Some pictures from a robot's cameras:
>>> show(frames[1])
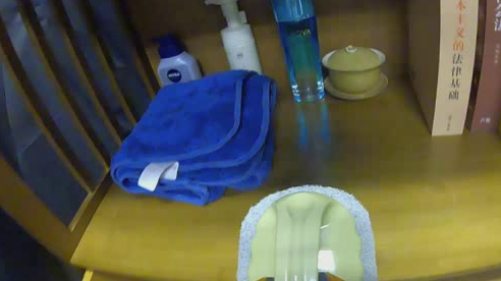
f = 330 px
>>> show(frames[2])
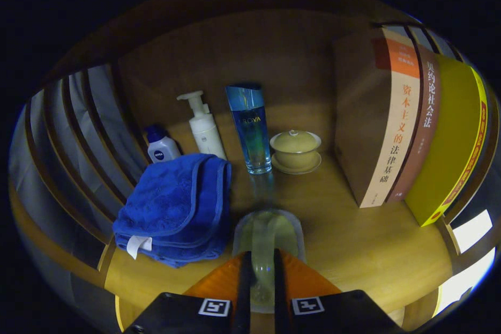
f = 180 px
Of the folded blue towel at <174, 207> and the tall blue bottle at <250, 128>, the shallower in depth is the folded blue towel.
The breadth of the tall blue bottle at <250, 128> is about 45 millimetres.
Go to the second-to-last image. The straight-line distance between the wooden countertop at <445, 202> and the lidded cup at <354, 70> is 221 millimetres.
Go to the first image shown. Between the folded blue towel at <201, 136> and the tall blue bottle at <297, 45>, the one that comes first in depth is the folded blue towel.
